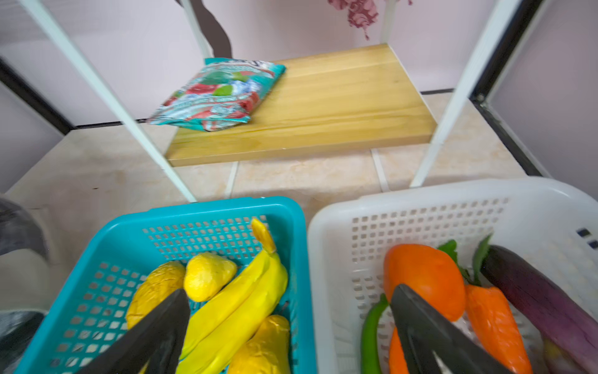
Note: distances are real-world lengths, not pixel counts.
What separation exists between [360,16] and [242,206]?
17.79 inches

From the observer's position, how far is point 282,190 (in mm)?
387

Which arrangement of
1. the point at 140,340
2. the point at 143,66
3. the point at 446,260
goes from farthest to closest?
1. the point at 143,66
2. the point at 446,260
3. the point at 140,340

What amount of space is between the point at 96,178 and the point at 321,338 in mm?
600

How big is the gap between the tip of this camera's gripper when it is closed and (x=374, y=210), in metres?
0.160

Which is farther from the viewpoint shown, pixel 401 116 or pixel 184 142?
pixel 184 142

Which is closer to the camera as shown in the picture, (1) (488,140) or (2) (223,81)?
(2) (223,81)

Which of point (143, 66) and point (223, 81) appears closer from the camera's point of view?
point (223, 81)

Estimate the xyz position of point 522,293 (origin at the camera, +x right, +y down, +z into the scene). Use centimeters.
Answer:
(22.5, 10.5, 20.2)

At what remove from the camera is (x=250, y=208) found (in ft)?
0.807

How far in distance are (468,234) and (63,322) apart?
446 mm

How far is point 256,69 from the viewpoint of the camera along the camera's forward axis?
275 millimetres

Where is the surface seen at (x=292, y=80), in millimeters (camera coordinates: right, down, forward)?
(4, -126, 291)

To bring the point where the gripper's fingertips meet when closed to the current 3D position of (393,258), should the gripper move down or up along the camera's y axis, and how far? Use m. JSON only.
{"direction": "down", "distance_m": 0.033}

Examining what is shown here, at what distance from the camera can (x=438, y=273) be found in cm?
20.0

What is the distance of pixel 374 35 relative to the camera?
46.6cm

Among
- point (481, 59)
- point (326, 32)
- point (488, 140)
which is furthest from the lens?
point (326, 32)

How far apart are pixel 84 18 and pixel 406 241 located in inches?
30.30

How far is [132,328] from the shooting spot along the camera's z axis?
7.0 centimetres

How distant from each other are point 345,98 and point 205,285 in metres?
0.270

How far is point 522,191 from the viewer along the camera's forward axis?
0.210 meters

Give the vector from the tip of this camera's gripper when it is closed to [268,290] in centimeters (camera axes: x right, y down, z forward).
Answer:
(-2.5, 7.5, 15.3)

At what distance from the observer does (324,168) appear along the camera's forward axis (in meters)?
0.401

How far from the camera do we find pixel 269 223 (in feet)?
0.852

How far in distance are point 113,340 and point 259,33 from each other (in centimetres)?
55.6

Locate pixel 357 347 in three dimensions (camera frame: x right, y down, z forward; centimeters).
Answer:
(7.1, 16.9, 22.2)

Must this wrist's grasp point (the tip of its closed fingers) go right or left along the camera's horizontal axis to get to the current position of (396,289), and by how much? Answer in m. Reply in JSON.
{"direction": "right", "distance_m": 0.049}
